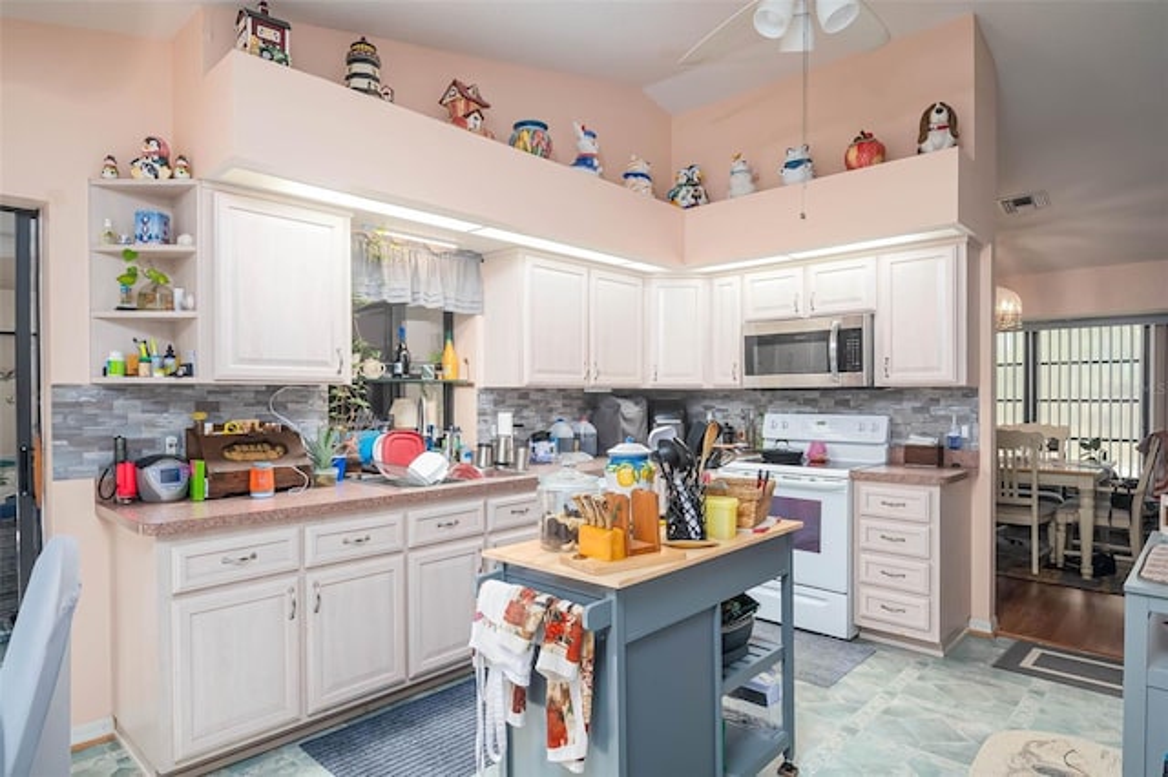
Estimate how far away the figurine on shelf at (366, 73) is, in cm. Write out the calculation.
Opposite edges: (362, 35), (388, 101)
Physical size ~ 31.7 cm
Size in the image = sqrt((388 - 362)**2 + (101 - 35)**2) = 71 px
Focal length ~ 680 px
Distance = focal length * physical size / size in the image = 680 * 31.7 / 71 = 303.6 cm
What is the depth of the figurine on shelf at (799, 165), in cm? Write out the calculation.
Opposite edges: (797, 146), (797, 183)
Physical size ~ 22.3 cm
Size in the image = 183 - 146 = 37 px
Distance = focal length * physical size / size in the image = 680 * 22.3 / 37 = 409.8 cm
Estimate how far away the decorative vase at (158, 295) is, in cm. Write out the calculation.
Opposite edges: (137, 296), (174, 296)
Physical size ~ 14.9 cm
Size in the image = 174 - 137 = 37 px
Distance = focal length * physical size / size in the image = 680 * 14.9 / 37 = 273.8 cm
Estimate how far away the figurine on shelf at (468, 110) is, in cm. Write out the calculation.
Opposite edges: (439, 101), (486, 120)
Physical size ~ 26.2 cm
Size in the image = sqrt((486 - 439)**2 + (120 - 101)**2) = 51 px
Distance = focal length * physical size / size in the image = 680 * 26.2 / 51 = 349.3 cm
